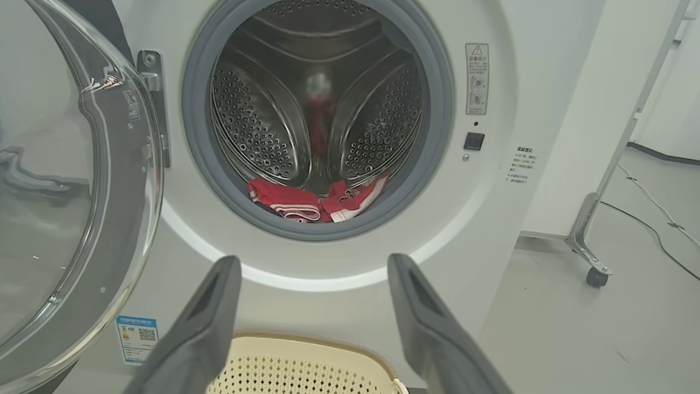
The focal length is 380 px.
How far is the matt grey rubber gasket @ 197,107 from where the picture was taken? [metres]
0.460 m
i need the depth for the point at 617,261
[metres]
1.368 m
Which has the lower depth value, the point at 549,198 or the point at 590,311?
the point at 590,311
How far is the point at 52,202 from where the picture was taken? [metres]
0.286 m
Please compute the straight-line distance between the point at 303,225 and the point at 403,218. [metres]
0.139 m
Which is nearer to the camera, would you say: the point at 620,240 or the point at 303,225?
the point at 303,225
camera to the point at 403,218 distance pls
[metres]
0.534 m
